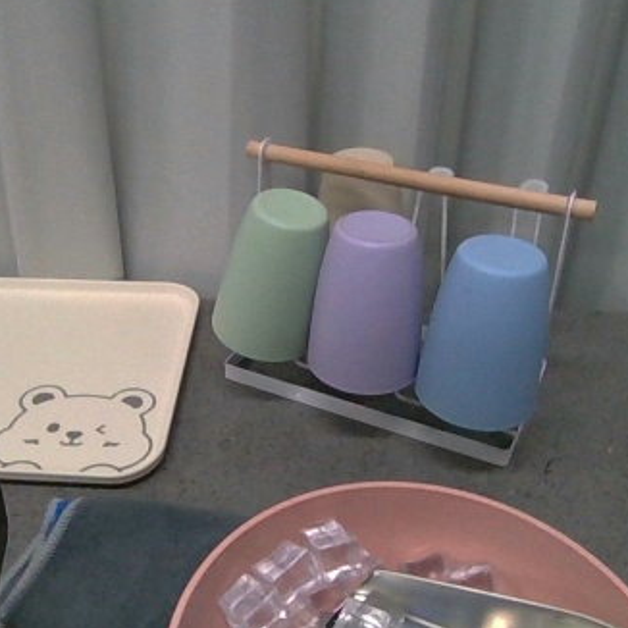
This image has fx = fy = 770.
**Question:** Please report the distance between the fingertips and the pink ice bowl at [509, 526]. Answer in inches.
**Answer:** 11.4

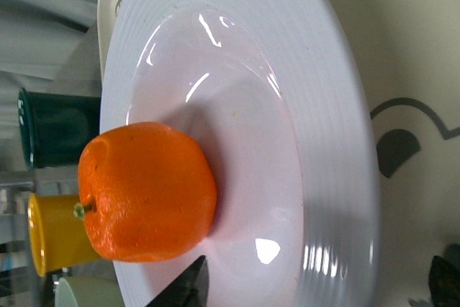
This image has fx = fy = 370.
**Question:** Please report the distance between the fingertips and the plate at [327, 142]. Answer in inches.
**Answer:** 1.3

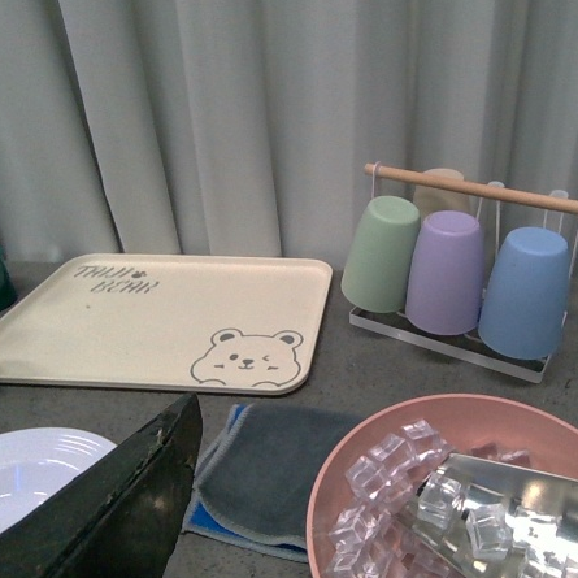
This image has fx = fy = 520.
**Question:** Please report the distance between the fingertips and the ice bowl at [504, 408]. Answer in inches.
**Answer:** 11.3

